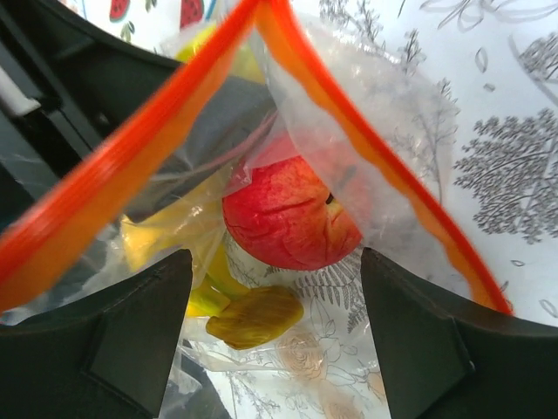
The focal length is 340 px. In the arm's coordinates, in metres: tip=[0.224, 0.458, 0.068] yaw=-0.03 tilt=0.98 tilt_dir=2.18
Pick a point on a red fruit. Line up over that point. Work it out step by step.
Red fruit: pixel (188, 13)
Going straight down, the gripper lands at: (276, 257)
Gap right in the picture ≈ -0.115 m
Gap up in the picture ≈ 0.142 m
Picture right, in the arm's axes = (cos(yaw), sin(yaw)) = (cos(-0.03), sin(-0.03)) = (1.000, -0.030)
Picture up, in the arm's axes = (-sin(yaw), cos(yaw)) = (0.030, 1.000)
Move = gap right * picture right + gap up * picture up = -0.115 * (1.000, -0.030) + 0.142 * (0.030, 1.000) = (-0.111, 0.145) m
Goal = tip + move = (0.224, 0.458) + (-0.111, 0.145) = (0.113, 0.603) m
Distance to move = sqrt((-0.111)^2 + 0.145^2) = 0.183 m
Lined up to begin with (within 0.02 m)? 0.183 >= 0.02, so no
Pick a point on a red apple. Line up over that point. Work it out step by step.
Red apple: pixel (285, 218)
Going straight down, the gripper lands at: (276, 257)
Gap right in the picture ≈ 0.006 m
Gap up in the picture ≈ 0.018 m
Picture right, in the arm's axes = (cos(yaw), sin(yaw)) = (cos(-0.03), sin(-0.03)) = (1.000, -0.030)
Picture up, in the arm's axes = (-sin(yaw), cos(yaw)) = (0.030, 1.000)
Move = gap right * picture right + gap up * picture up = 0.006 * (1.000, -0.030) + 0.018 * (0.030, 1.000) = (0.007, 0.018) m
Goal = tip + move = (0.224, 0.458) + (0.007, 0.018) = (0.231, 0.476) m
Distance to move = sqrt(0.007^2 + 0.018^2) = 0.019 m
Lined up to begin with (within 0.02 m)? 0.019 < 0.02, so yes
